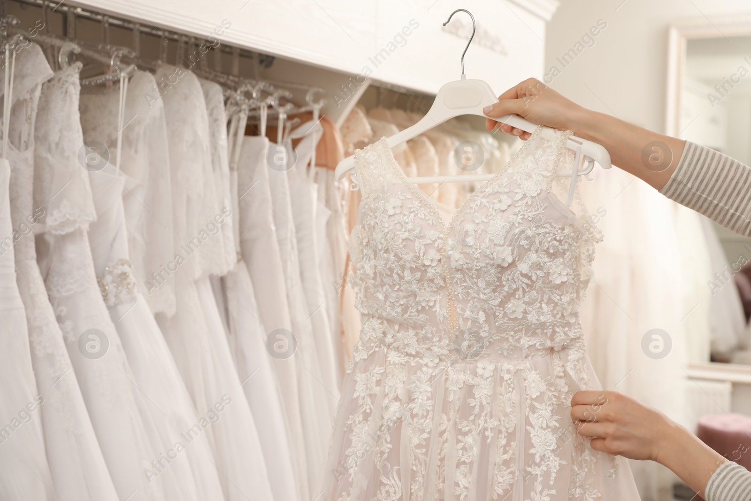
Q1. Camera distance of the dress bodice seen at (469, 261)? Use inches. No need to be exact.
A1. About 50 in

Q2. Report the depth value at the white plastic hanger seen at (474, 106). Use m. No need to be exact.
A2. About 1.35 m

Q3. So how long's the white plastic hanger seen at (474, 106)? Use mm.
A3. About 420 mm

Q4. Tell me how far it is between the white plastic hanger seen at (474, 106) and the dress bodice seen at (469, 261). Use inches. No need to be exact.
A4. About 10 in

